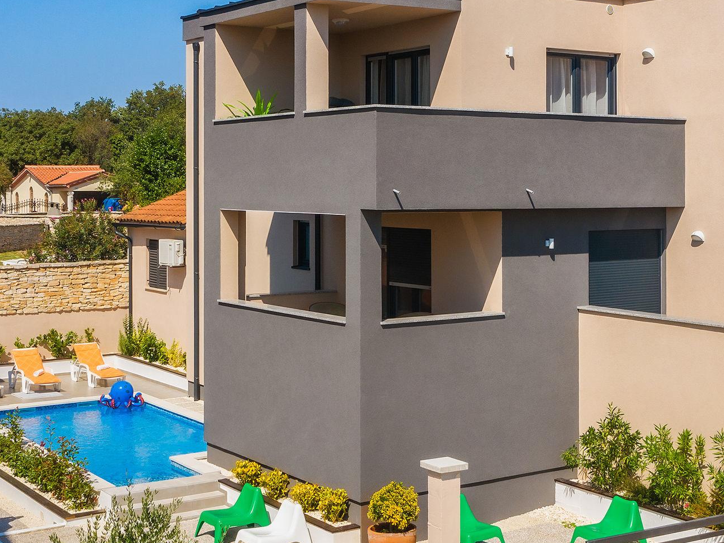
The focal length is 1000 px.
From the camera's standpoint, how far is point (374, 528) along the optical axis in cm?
1327

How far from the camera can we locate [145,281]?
90.3 ft

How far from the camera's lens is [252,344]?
16.3 meters

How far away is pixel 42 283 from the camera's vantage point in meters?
29.2

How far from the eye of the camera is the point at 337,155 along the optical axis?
1413 centimetres

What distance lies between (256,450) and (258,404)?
0.78m

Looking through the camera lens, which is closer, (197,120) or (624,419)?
(624,419)

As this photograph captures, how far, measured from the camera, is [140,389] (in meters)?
25.4

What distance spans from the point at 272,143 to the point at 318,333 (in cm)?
316

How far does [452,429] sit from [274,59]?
836 cm

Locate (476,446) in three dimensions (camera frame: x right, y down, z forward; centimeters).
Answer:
(168, 257, 1470)

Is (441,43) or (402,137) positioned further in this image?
(441,43)

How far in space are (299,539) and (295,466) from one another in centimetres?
172

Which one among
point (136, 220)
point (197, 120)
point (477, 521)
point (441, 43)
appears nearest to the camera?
point (477, 521)

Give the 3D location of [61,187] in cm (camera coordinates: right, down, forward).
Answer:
(-2247, -630, 7516)

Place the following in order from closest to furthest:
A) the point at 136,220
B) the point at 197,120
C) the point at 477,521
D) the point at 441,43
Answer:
the point at 477,521, the point at 441,43, the point at 197,120, the point at 136,220

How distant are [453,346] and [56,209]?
64550mm

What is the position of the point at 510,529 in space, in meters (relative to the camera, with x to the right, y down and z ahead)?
(2.19, 3.78, 14.71)

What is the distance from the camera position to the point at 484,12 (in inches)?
626

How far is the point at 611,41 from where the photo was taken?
17379mm

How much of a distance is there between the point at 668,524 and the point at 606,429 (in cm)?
235

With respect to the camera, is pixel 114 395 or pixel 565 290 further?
pixel 114 395

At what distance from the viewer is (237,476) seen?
51.8ft
